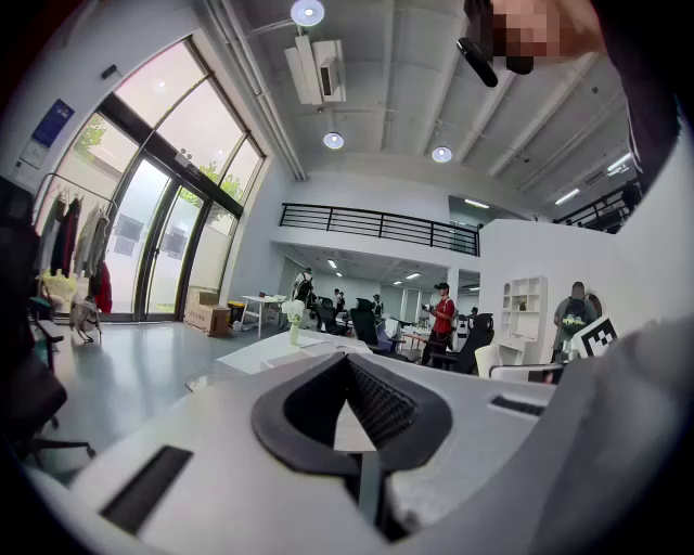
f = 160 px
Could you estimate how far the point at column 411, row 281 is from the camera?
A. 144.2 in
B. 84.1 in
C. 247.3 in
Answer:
C
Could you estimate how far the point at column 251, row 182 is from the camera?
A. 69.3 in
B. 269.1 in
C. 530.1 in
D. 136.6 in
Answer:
D
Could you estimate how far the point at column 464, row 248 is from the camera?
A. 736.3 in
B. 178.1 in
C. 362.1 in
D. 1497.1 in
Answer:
B
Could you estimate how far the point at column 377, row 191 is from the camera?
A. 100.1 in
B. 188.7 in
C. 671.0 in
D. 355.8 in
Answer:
B
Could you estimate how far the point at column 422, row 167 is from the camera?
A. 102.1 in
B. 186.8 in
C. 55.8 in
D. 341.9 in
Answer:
B
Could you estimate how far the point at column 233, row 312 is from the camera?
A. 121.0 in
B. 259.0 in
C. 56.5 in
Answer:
A
